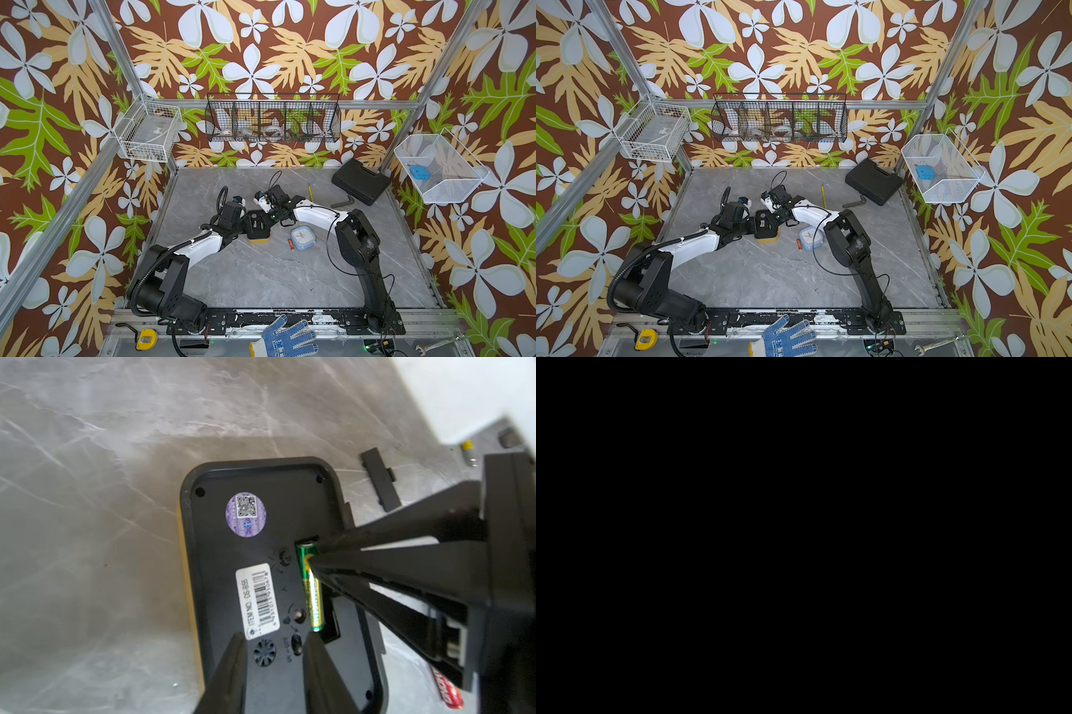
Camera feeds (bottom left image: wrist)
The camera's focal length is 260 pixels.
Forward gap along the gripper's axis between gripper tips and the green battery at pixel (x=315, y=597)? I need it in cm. approx. 4.6 centimetres
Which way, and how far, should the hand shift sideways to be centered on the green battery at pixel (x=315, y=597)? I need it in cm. right by 2.3 centimetres
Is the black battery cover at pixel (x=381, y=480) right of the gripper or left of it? right
